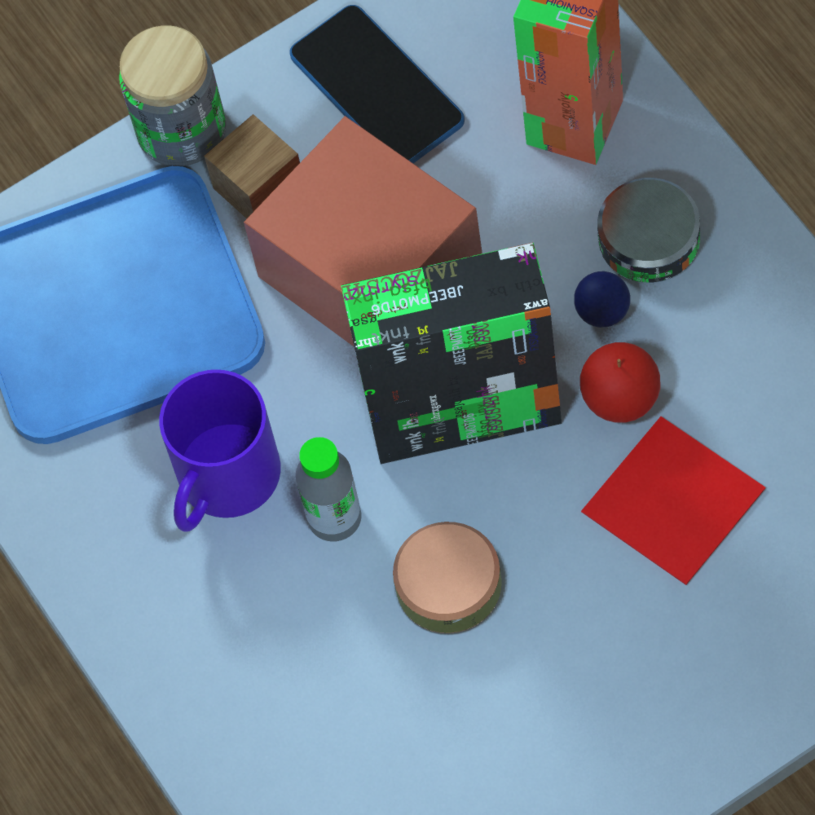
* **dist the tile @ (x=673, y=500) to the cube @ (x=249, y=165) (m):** 0.46
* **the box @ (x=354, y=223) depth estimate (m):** 2.73
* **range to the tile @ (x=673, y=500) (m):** 2.70
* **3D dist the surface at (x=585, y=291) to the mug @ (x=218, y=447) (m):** 0.33
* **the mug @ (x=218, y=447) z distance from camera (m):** 2.75
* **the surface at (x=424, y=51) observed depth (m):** 2.90
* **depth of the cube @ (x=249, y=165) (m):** 2.81
